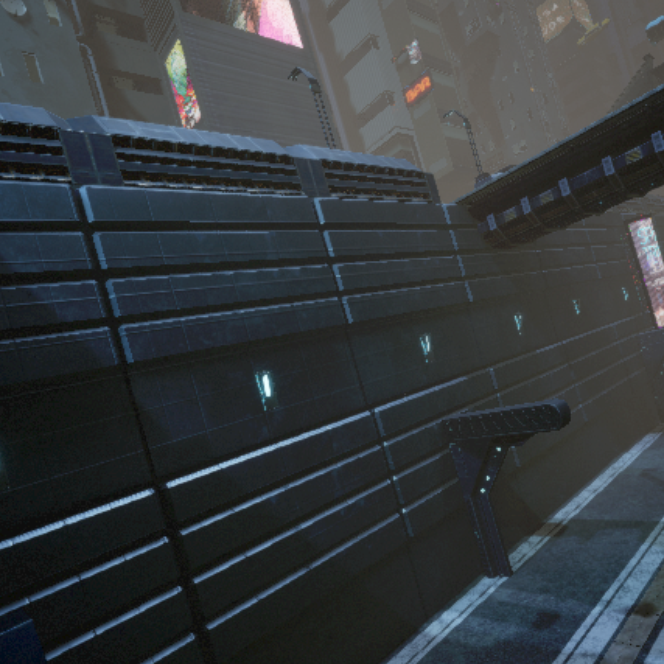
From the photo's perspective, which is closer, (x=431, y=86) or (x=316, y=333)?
(x=316, y=333)

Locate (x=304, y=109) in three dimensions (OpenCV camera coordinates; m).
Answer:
(-1.68, -13.20, 31.32)

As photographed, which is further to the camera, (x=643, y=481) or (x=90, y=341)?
(x=643, y=481)

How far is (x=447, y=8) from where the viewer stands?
66251 mm

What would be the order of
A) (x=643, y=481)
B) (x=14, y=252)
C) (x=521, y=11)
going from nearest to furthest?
(x=14, y=252) → (x=643, y=481) → (x=521, y=11)

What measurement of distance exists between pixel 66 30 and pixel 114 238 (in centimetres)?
2051

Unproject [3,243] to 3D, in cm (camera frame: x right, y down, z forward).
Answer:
(-563, -148, 873)

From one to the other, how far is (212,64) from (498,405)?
2302 centimetres

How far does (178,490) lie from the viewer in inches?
370

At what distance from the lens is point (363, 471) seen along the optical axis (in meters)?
12.4

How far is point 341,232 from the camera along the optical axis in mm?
14186

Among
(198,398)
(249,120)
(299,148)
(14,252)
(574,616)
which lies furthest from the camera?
(249,120)

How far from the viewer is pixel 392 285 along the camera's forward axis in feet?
49.5

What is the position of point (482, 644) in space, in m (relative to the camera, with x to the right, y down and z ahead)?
(3.57, 7.42, 11.12)

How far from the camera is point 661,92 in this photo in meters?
14.1

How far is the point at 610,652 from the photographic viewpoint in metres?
9.67

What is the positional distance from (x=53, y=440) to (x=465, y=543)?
11632 millimetres

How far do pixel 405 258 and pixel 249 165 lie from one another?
5485 mm

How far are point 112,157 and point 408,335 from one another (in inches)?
355

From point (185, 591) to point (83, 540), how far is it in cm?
234

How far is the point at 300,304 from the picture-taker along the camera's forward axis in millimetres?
12587

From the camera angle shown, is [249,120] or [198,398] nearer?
[198,398]

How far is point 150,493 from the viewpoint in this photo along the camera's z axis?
907 centimetres
